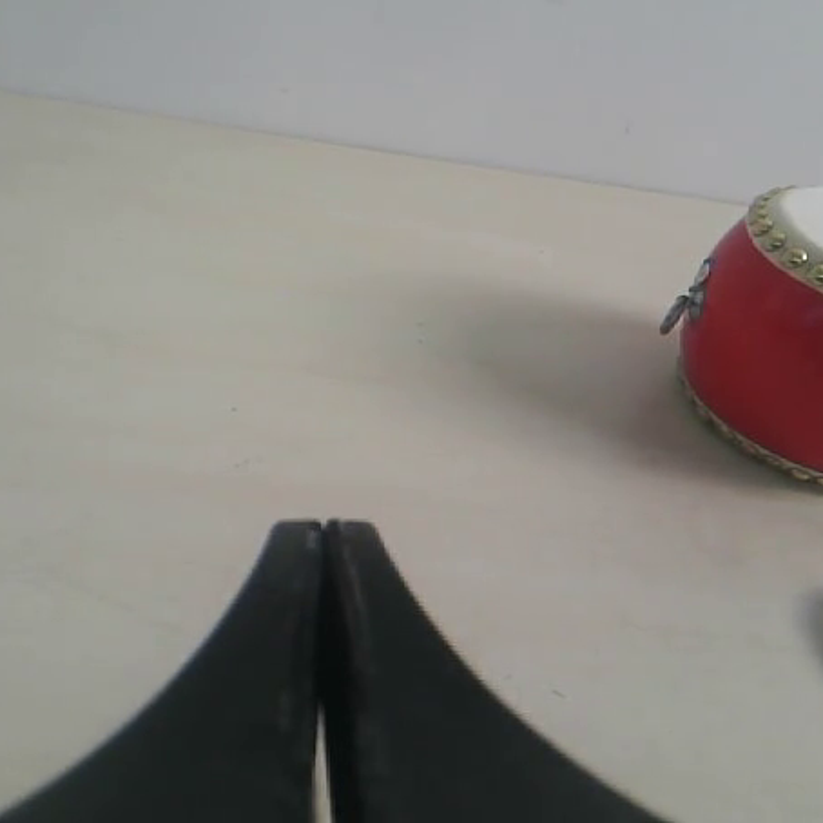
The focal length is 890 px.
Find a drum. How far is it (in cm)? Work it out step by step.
Position in the image: (809, 341)
Opposite edges: (783, 189), (783, 470)
Span in pixels = 470 - 189 = 281 px
Physical span ≈ 13.5 cm
Depth = focal length * physical span / span in pixels = 890 * 13.5 / 281 = 42.8 cm
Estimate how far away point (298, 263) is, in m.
0.53
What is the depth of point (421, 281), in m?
0.53
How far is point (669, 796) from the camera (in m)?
0.29
